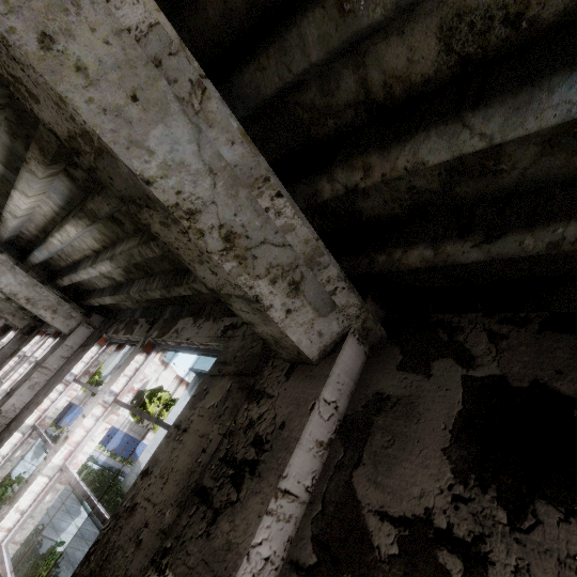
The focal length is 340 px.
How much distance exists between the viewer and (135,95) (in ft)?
4.08

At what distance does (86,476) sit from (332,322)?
70.6 ft

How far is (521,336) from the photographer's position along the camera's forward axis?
157 centimetres

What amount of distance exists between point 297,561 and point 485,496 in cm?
84

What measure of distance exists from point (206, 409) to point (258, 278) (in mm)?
1495

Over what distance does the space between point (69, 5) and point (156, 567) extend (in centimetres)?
224

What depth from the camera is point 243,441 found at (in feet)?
5.97

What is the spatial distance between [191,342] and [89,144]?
104 inches

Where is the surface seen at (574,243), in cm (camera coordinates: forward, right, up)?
(127, 109, 17)

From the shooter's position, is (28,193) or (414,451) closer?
(414,451)

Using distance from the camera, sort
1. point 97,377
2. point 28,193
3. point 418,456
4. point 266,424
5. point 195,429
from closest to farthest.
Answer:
point 418,456 → point 266,424 → point 195,429 → point 28,193 → point 97,377

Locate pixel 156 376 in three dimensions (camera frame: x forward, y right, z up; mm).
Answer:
(75658, -28953, -19522)

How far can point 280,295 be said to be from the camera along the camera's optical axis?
169cm

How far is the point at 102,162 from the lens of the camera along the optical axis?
1345 mm

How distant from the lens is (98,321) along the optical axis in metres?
6.47

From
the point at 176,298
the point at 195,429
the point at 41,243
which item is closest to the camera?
the point at 195,429

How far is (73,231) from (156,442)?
20446 millimetres

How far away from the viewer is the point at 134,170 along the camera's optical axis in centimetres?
129

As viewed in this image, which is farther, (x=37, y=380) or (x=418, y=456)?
(x=37, y=380)

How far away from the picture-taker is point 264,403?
1.93m

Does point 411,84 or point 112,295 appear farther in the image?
point 112,295

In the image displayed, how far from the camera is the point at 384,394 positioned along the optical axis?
5.86 ft

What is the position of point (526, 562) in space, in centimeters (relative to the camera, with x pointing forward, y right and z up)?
(104, 76, -88)
